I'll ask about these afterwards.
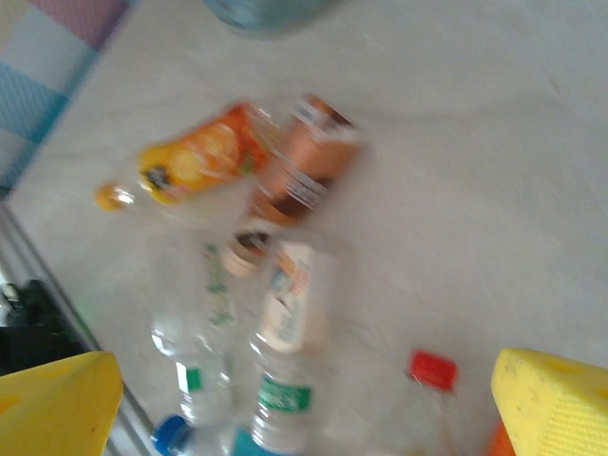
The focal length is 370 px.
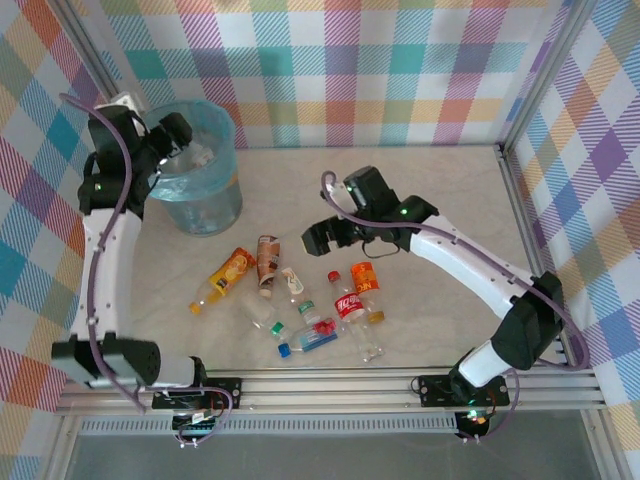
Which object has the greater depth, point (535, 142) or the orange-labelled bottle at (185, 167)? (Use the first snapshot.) orange-labelled bottle at (185, 167)
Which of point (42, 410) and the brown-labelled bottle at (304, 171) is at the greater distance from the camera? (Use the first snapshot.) brown-labelled bottle at (304, 171)
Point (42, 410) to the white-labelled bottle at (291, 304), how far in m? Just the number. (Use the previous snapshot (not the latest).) 0.205
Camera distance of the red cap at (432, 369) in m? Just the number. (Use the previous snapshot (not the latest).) 0.236
